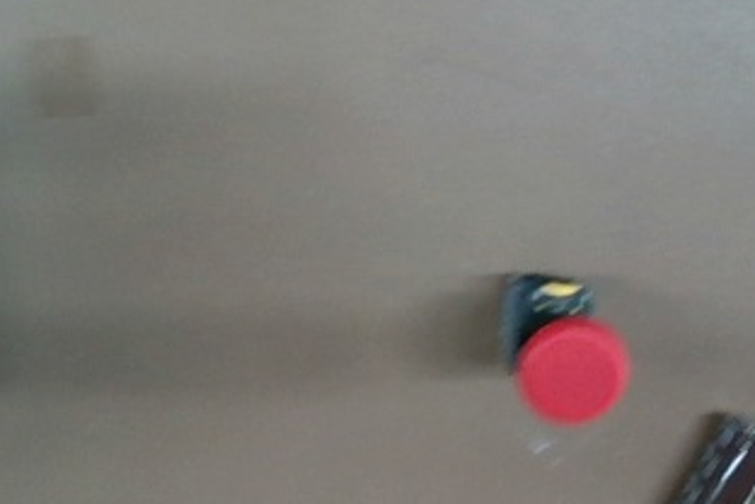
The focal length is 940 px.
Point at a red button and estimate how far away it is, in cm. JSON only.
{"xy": [572, 371], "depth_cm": 32.4}
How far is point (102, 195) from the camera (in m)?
0.369
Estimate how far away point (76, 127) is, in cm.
36.2
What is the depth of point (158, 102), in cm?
36.2
